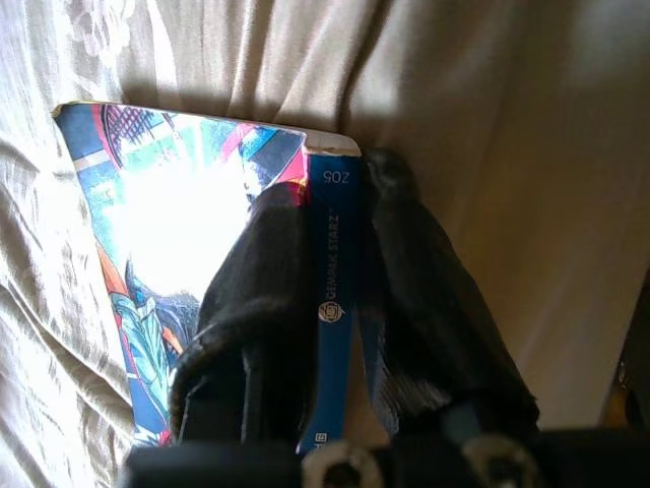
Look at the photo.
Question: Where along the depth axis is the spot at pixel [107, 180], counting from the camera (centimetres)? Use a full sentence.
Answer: The camera sees the spot at pixel [107, 180] at a depth of 16.4 cm.

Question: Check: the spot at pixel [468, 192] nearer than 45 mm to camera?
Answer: nope

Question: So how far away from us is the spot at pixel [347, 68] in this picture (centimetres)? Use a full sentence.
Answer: The spot at pixel [347, 68] sits 9.1 cm from the camera.

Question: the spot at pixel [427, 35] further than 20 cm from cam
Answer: nope

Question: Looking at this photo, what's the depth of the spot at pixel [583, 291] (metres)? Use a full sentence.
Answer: From the viewpoint of this photo, the spot at pixel [583, 291] is 0.102 m away.

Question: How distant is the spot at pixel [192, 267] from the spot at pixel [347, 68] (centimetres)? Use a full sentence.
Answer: Between the spot at pixel [347, 68] and the spot at pixel [192, 267], the distance is 8.9 cm.

